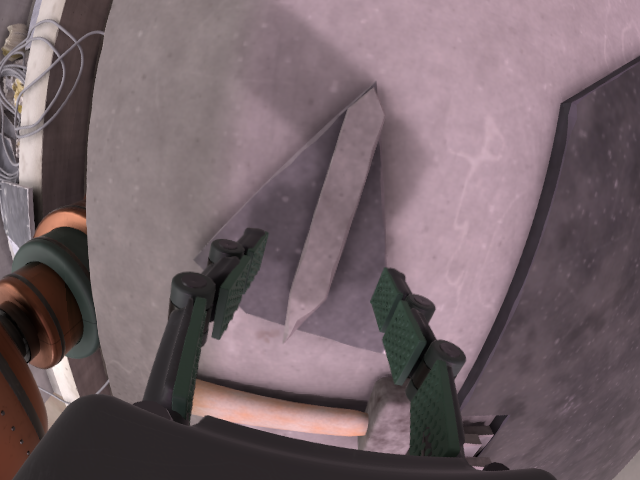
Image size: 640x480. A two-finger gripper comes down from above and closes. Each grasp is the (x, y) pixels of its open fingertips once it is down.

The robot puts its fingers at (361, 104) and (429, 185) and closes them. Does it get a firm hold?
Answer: No

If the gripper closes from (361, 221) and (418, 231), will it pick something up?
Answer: No

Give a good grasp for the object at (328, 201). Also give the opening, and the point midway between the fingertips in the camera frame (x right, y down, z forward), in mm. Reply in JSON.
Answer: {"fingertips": [[296, 217], [361, 237]], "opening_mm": 50, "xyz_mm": [7, -9, 237]}

